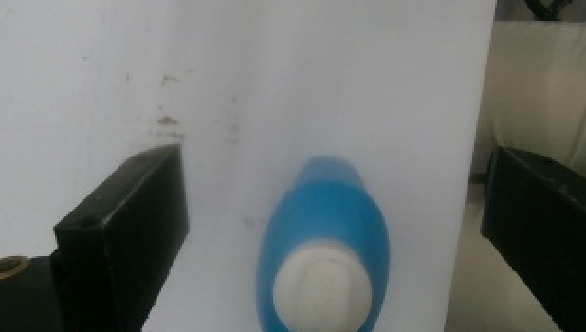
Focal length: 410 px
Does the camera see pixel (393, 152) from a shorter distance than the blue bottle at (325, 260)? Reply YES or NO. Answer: NO
